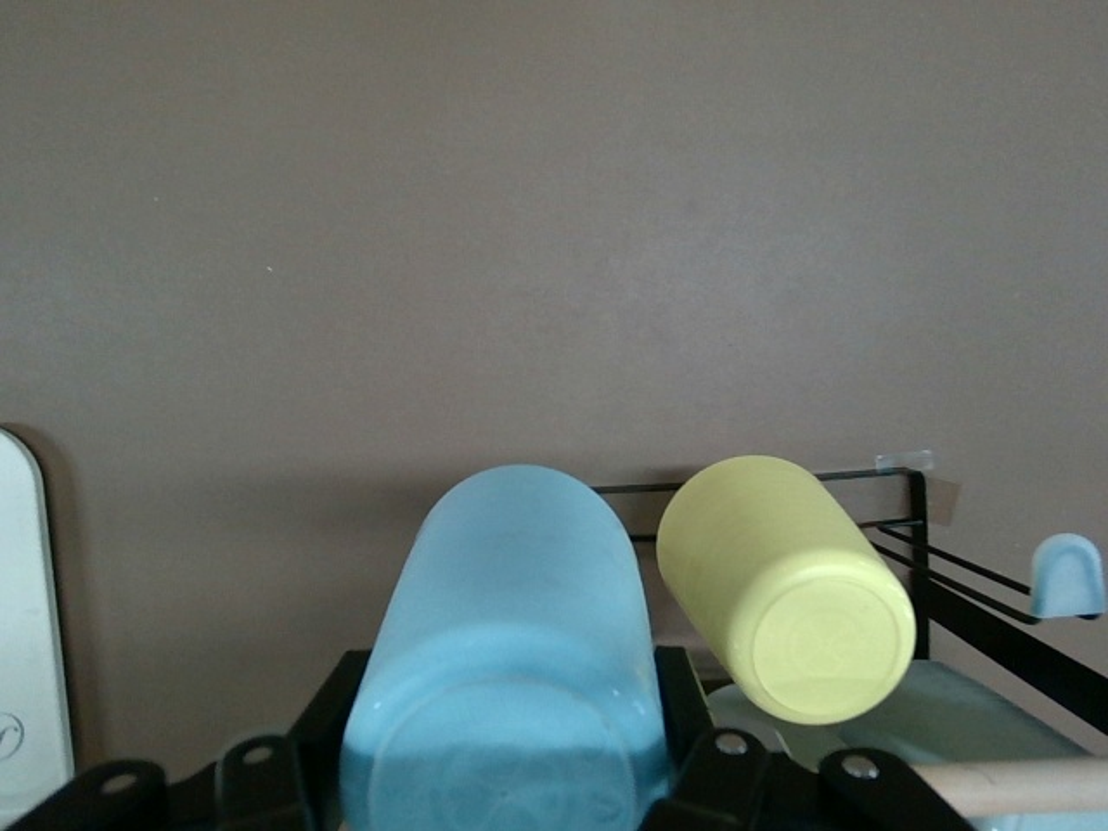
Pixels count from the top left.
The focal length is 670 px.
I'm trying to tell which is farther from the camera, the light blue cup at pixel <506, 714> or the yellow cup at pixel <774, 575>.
The yellow cup.

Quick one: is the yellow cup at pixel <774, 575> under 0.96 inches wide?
nope

